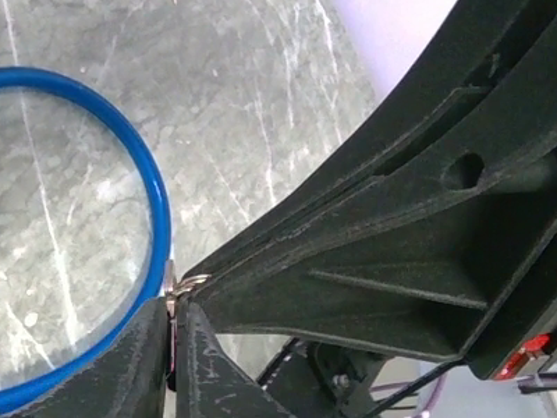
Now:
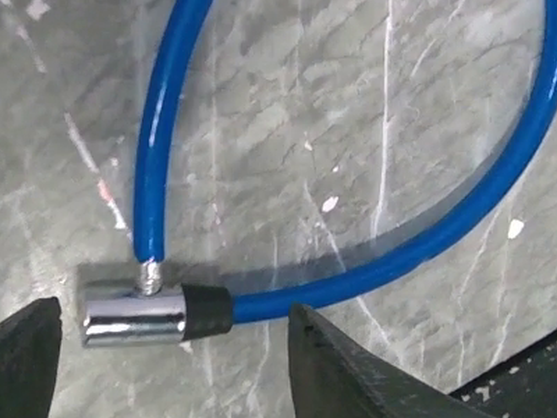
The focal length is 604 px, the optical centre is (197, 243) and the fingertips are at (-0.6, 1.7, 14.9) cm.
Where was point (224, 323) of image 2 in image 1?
out of view
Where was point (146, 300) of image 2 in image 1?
out of view
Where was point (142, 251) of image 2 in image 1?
out of view
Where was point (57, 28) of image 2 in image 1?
out of view
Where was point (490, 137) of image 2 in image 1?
[136, 261]
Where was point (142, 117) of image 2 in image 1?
out of view
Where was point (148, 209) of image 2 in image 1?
out of view
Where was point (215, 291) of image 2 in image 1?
out of view
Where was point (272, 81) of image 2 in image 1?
out of view
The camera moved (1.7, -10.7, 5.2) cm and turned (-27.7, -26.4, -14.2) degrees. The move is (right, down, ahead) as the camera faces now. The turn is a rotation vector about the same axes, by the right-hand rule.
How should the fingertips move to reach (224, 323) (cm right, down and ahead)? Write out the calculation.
Same point in image 1: out of view, so can't triangulate
Depth by eye ≈ 24.3 cm
Right of the camera = (x - centre x) × depth / focal length = (224 - 197) × 24.3 / 604 = 1.1 cm
Down from the camera = (y - centre y) × depth / focal length = (323 - 243) × 24.3 / 604 = 3.2 cm
From the fingertips = (right, down, depth) - fingertips = (1.1, 3.2, 24.3) - (-0.6, 1.7, 14.9) = (1.7, 1.5, 9.4) cm
Between the fingers? no
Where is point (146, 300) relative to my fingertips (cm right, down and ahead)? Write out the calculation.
Same point in image 1: out of view, so can't triangulate
Depth by eye ≈ 23.5 cm
Right of the camera = (x - centre x) × depth / focal length = (146 - 197) × 23.5 / 604 = -2.0 cm
Down from the camera = (y - centre y) × depth / focal length = (300 - 243) × 23.5 / 604 = 2.2 cm
From the fingertips = (right, down, depth) - fingertips = (-2.0, 2.2, 23.5) - (-0.6, 1.7, 14.9) = (-1.4, 0.5, 8.6) cm
Between the fingers? no
